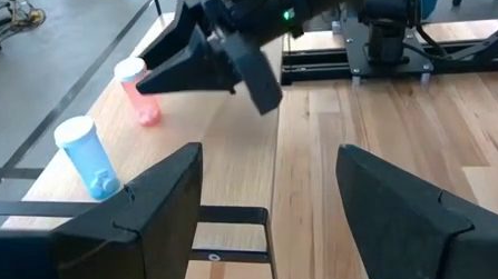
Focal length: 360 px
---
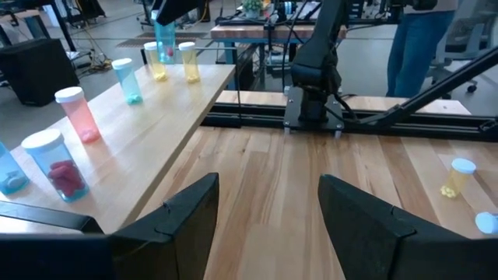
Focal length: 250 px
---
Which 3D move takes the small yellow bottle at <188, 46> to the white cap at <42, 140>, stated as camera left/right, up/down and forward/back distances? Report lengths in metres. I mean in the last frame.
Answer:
0.057 meters to the left, then 0.158 meters down, then 0.225 meters back
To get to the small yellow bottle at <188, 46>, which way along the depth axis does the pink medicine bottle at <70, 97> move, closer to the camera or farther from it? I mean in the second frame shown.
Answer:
farther
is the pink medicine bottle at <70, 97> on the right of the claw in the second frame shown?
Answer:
no
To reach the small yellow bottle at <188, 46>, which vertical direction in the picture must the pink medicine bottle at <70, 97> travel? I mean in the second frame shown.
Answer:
up
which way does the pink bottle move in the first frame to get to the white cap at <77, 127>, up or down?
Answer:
down
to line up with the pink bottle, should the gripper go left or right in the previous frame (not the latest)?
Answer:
left
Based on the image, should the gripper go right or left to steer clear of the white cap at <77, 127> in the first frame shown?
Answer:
right
